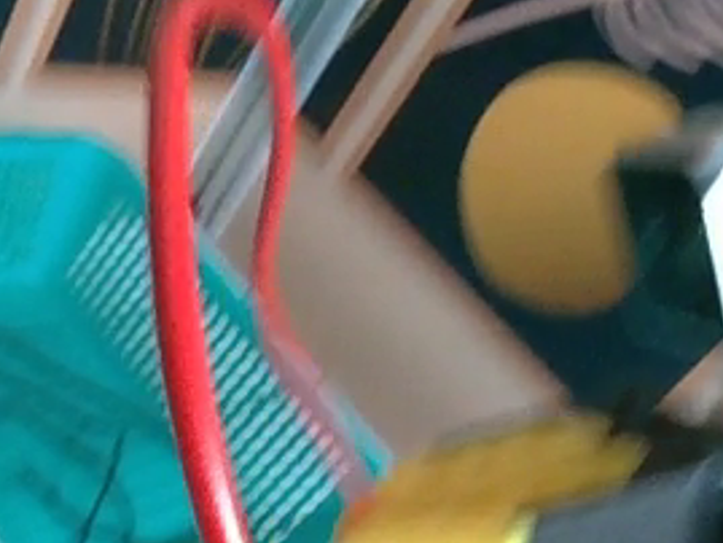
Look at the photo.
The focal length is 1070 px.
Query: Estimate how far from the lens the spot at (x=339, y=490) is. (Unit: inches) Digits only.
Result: 25.4
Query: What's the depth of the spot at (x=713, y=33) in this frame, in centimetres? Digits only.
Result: 74.9
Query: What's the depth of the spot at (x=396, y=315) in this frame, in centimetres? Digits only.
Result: 90.8
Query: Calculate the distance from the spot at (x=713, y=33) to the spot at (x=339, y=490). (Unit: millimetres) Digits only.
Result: 391
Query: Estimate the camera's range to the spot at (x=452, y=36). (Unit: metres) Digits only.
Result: 0.858
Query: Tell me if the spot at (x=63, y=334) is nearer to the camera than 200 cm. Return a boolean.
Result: True
